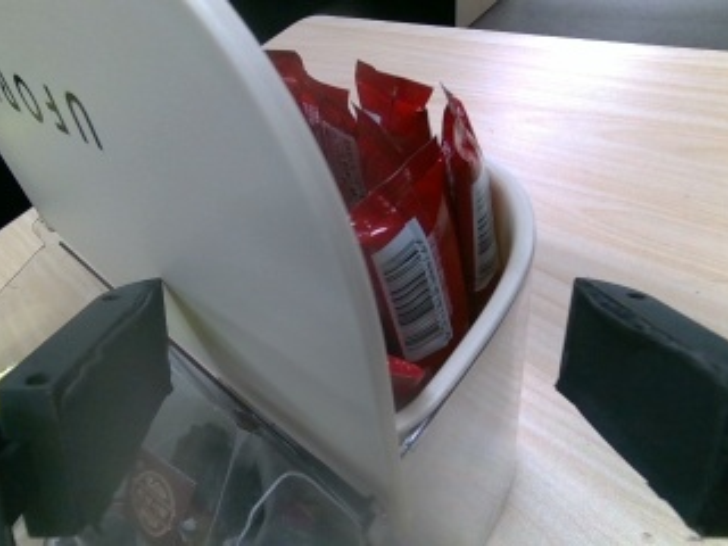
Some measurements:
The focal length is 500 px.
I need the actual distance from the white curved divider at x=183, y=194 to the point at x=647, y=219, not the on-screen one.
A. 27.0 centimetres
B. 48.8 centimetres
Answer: A
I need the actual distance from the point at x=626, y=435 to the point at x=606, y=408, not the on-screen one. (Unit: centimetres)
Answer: 0.5 centimetres
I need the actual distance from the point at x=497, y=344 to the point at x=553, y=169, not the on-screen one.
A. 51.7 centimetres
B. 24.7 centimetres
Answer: B
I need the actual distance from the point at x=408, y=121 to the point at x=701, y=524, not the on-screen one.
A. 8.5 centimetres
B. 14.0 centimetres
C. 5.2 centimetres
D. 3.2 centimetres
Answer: A
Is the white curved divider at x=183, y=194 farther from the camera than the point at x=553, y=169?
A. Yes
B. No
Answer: B
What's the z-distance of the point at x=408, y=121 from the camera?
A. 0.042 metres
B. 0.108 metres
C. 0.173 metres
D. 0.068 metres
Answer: B
